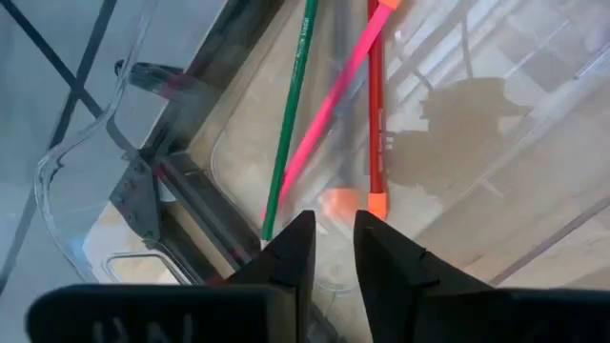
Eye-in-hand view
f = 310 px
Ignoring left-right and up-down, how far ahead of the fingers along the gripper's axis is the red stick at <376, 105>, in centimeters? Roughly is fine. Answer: 8 centimeters.
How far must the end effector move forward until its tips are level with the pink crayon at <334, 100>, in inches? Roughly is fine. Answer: 4 inches.
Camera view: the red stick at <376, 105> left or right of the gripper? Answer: Right.
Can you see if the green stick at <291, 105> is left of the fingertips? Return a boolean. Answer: True
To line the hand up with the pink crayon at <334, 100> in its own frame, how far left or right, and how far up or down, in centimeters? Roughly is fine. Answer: Right by 1 centimeter and up by 3 centimeters.
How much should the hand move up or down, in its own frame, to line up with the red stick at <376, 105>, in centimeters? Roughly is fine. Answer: The gripper should go 3 centimeters up.
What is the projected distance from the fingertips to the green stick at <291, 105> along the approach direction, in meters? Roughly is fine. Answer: 0.10 meters.
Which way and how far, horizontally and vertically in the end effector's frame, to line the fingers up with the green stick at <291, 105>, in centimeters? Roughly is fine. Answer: Left by 2 centimeters and up by 3 centimeters.
